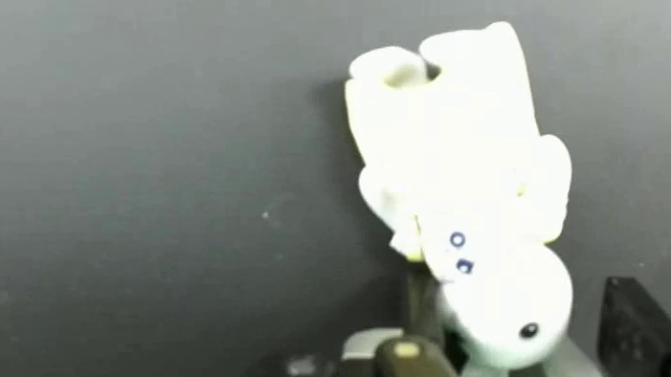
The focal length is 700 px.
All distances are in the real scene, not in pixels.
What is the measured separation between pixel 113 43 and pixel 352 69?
0.173ft

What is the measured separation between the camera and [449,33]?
17.0cm

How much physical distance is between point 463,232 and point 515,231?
0.036ft

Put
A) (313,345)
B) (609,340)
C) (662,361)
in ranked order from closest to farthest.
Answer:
(662,361) → (609,340) → (313,345)

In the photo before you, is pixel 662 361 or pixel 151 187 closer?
pixel 662 361

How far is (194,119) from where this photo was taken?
0.166m

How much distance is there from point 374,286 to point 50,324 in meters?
0.077

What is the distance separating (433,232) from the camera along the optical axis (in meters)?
0.150

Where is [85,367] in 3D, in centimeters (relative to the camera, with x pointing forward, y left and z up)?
(17.2, 6.0, -4.3)

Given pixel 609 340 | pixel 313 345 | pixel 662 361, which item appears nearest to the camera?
pixel 662 361

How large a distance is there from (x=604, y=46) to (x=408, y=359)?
0.337 ft

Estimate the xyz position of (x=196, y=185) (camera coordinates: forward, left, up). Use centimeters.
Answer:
(16.9, 3.2, 0.1)

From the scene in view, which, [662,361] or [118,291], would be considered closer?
[662,361]

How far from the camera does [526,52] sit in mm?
174

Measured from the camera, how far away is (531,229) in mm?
148

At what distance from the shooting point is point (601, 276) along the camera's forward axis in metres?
0.186

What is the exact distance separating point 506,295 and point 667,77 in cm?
8.1

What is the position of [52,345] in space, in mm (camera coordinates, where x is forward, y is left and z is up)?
(170, 67, -37)

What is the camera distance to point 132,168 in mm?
166

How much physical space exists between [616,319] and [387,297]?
0.186 ft

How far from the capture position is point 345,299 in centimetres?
17.8

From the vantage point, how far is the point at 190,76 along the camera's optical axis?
16.5 centimetres
